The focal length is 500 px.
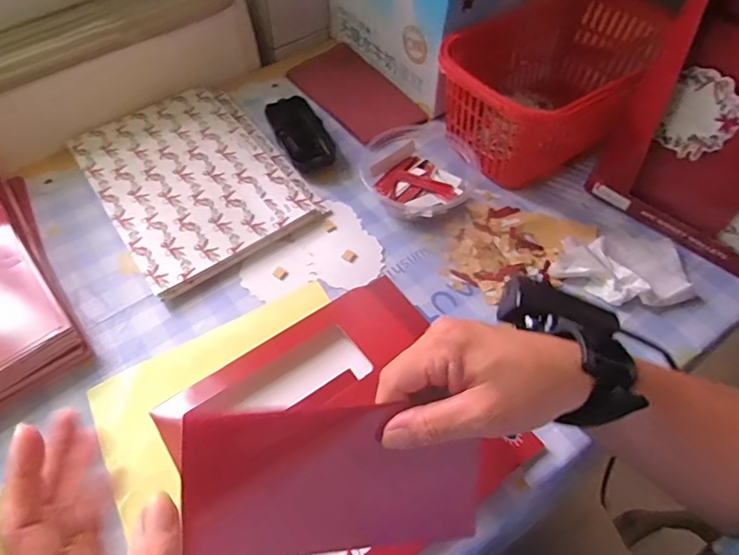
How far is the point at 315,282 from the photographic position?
470 mm

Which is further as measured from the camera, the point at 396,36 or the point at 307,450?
the point at 396,36

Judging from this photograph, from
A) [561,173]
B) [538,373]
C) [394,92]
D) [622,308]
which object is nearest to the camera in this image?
[538,373]

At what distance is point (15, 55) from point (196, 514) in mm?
504

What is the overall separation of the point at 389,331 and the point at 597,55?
42.9 cm

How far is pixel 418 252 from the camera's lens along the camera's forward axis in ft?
1.62

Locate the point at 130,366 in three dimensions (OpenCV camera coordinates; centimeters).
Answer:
(-20.5, 7.7, 41.4)

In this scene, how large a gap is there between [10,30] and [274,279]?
0.41 metres

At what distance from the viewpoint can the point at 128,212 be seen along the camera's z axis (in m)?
0.49

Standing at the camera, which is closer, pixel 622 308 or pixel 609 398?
pixel 609 398

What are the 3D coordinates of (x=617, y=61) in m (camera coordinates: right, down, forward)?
(0.277, -0.242, 0.589)

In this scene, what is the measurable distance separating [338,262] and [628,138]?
0.28 meters

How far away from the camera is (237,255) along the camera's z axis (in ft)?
1.55

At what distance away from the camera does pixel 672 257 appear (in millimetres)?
487

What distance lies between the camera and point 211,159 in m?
0.54

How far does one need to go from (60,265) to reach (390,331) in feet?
1.09

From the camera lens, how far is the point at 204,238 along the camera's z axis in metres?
0.48

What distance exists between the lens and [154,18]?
1.757 ft

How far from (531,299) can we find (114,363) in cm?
34.4

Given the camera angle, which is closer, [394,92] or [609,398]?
[609,398]

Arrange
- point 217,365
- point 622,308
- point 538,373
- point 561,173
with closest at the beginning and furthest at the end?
point 538,373
point 217,365
point 622,308
point 561,173

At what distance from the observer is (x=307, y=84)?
623 mm

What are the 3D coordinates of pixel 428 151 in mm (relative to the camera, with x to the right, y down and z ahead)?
(65, -141, 567)
